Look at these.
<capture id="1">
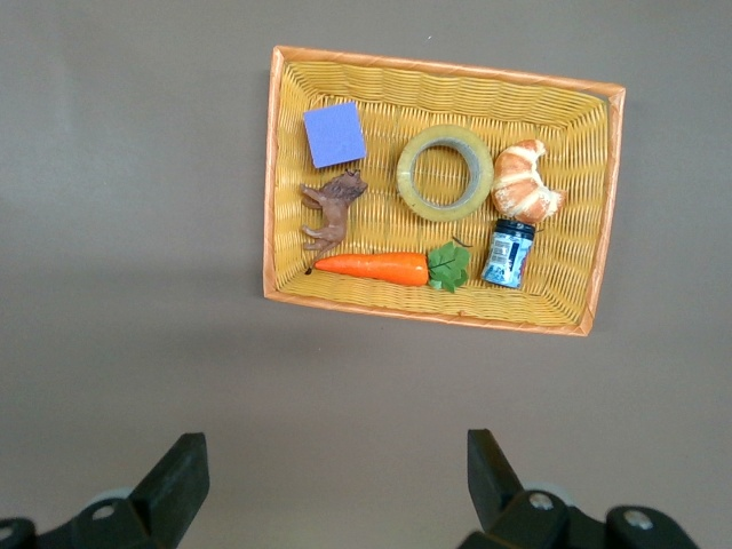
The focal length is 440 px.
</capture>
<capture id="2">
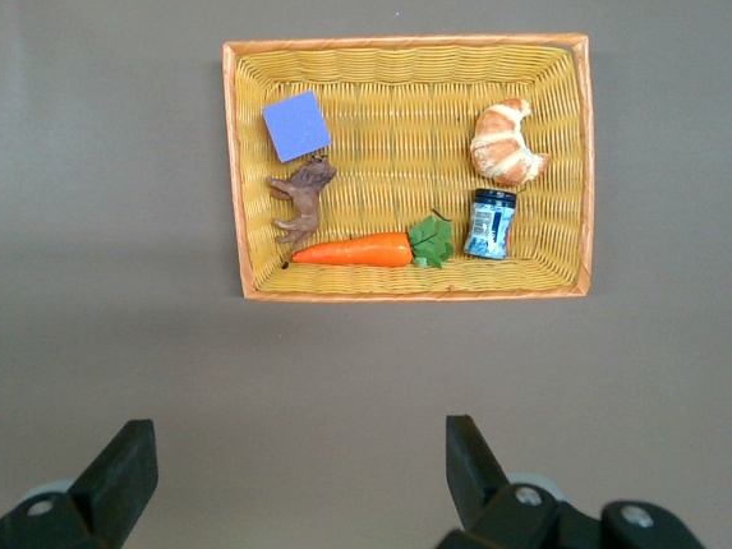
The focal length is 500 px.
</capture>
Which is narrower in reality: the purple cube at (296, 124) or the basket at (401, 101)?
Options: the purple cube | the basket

the purple cube

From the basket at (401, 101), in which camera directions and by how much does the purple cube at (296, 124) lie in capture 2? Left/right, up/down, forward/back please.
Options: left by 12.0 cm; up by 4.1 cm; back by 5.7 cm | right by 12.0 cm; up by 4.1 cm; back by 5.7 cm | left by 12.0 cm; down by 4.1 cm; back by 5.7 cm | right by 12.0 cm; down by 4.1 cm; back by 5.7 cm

left by 12.0 cm; down by 4.1 cm; back by 5.7 cm

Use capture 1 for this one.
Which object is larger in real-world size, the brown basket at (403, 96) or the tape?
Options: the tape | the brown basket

the brown basket

